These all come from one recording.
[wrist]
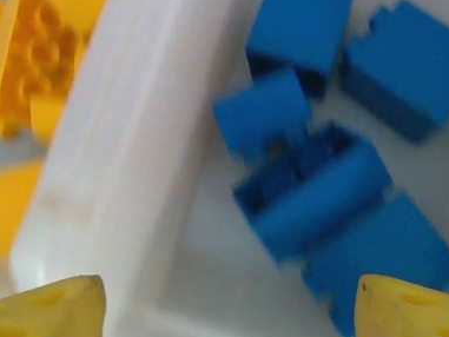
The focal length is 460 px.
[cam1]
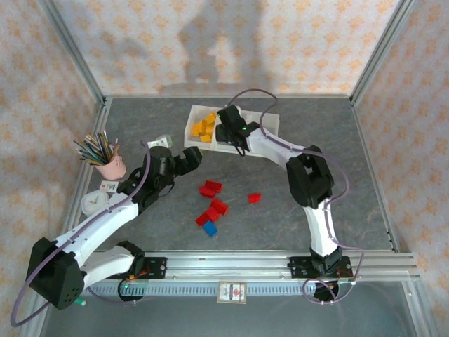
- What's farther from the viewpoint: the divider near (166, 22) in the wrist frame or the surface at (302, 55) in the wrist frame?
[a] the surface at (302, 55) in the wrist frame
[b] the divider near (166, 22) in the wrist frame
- a
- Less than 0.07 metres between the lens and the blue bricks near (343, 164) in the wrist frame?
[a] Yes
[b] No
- b
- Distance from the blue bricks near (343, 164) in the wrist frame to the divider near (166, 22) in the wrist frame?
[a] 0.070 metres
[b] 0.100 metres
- a
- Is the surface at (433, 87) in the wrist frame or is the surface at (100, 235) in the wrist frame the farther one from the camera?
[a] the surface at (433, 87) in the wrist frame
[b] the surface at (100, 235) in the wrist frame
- a
